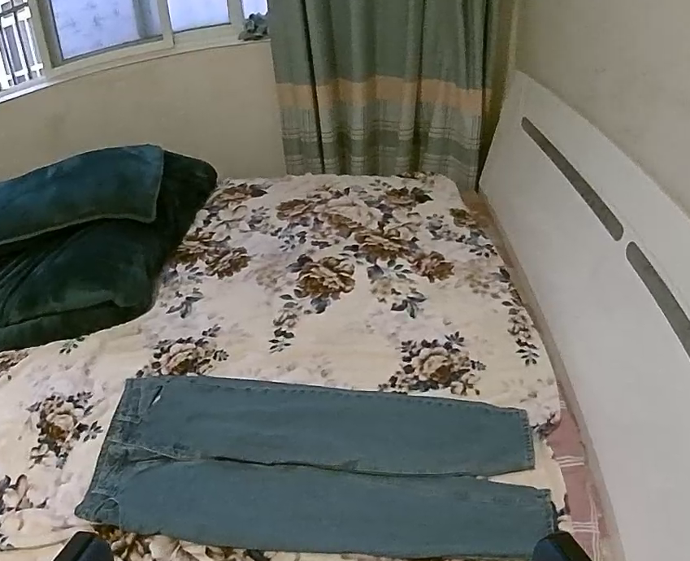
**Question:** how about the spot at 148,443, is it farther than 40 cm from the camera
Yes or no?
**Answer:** Yes

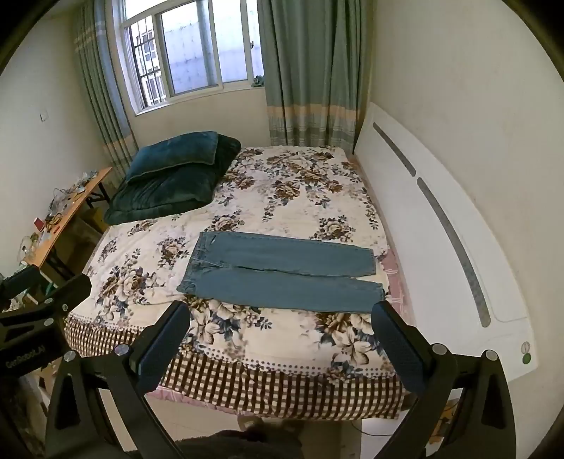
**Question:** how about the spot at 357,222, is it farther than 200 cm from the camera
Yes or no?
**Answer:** No

